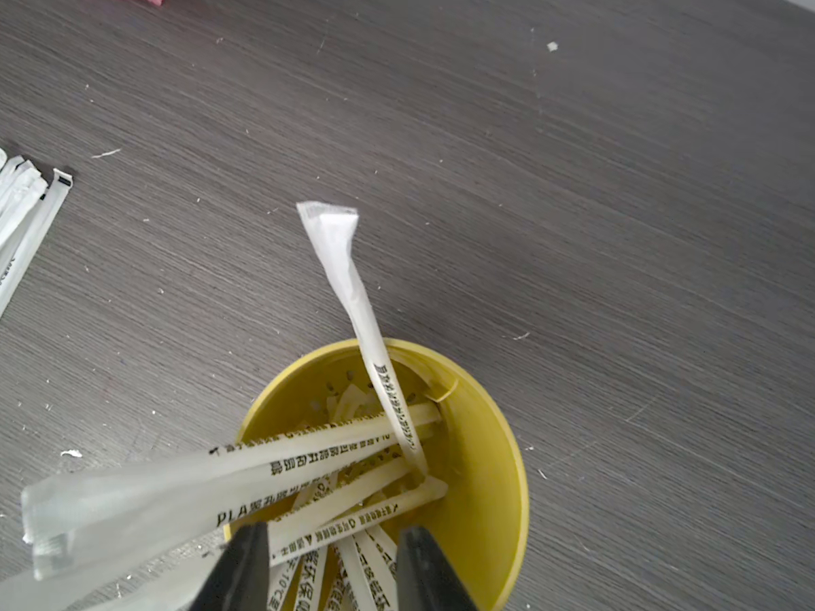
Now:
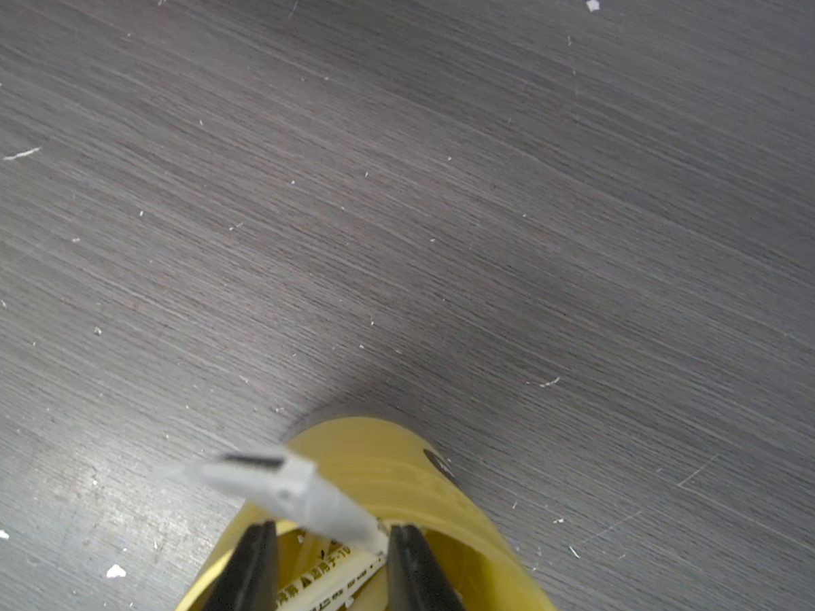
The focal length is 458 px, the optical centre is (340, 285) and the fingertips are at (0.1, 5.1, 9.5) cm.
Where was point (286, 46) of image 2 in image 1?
[314, 74]
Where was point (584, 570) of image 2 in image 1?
[550, 489]
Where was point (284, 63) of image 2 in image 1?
[312, 87]
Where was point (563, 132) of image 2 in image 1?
[530, 142]
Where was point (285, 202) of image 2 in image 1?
[312, 193]
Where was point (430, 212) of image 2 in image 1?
[426, 202]
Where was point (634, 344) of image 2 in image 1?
[589, 307]
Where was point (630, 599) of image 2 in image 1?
[589, 514]
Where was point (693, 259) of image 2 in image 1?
[634, 240]
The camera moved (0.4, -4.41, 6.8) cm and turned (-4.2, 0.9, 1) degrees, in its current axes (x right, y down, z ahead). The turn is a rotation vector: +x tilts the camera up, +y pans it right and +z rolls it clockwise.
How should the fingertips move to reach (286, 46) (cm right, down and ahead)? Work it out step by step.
In image 1: (314, 74)
Lens distortion: small
Corrected for the turn = (314, 74) rotated by (4.2, -0.9, -1) degrees = (302, 32)
Disparity in x = 302 - 286 = 16 px
Pixels from centre = 302 - 340 = -38 px
Depth = (focal length × move right - pixels from centre × move ahead) / disparity = (458 × 0.4 - (-38) × 6.8) / 16 = (183.2 - (-258.4)) / 16 = 441.6 / 16 = 27.6 cm
Right of the camera ≈ -3.2 cm
Down from the camera ≈ -13.5 cm
Offset = (right, down, depth) - fingertips = (-3.2, -13.5, 27.6) - (0.1, 5.1, 9.5) = (-3.3, -18.6, 18.1) cm
Would closing now pinch that exact spot? no
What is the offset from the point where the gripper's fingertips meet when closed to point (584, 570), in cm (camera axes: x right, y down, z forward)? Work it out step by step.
In image 1: (550, 489)
Lens distortion: small
Corrected for the turn = (550, 489) rotated by (4.2, -0.9, -1) degrees = (539, 445)
Disparity in y = 445 - 570 = -125 px
Pixels from centre = 445 - 285 = 160 px
Depth = (focal length × move down - pixels from centre × move ahead) / disparity = (458 × (-4.41) - 160 × 6.8) / (-125) = (-2019.78 - 1088) / (-125) = -3107.78 / (-125) = 24.9 cm
Right of the camera ≈ 13.3 cm
Down from the camera ≈ 14.5 cm
Offset = (right, down, depth) - fingertips = (13.3, 14.5, 24.9) - (0.1, 5.1, 9.5) = (13.2, 9.4, 15.4) cm
Would closing now pinch that exact spot? no
